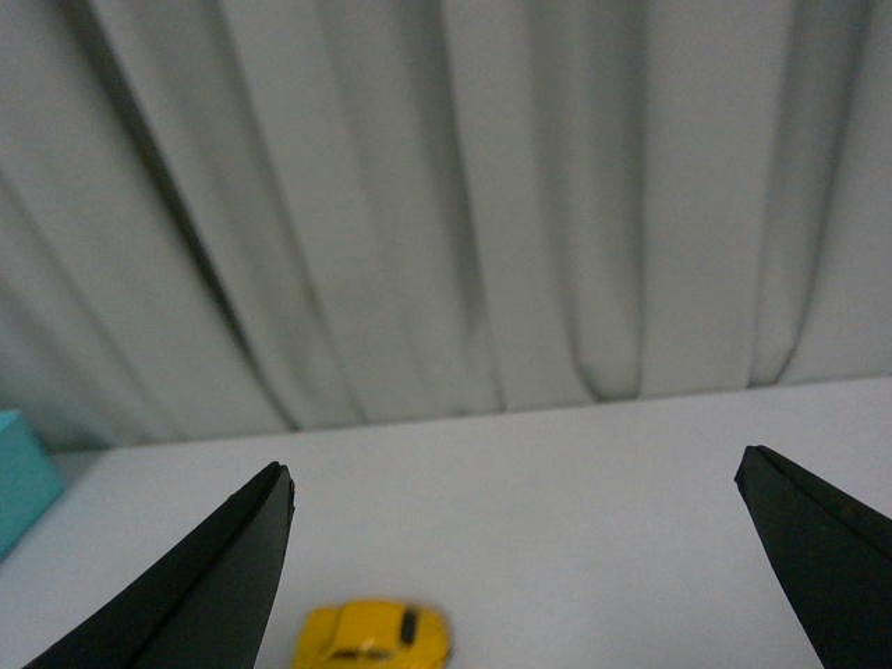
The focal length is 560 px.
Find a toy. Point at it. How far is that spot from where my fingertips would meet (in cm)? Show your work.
Where the fingertips would meet: pixel (490, 466), depth ≈ 10.0 cm
Toy: pixel (374, 637), depth ≈ 34.4 cm
Forward = object depth - fingertip depth = 34.4 - 10.0 = 24.4 cm
Right of the fingertips ≈ -5.3 cm
Down from the fingertips ≈ 16.2 cm
Total distance = sqrt(forward^2 + right^2 + down^2) = sqrt(24.4^2 + (-5.3)^2 + 16.2^2) = 29.8 cm
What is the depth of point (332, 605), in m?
0.41
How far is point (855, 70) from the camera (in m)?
0.34
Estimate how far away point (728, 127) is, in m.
0.34
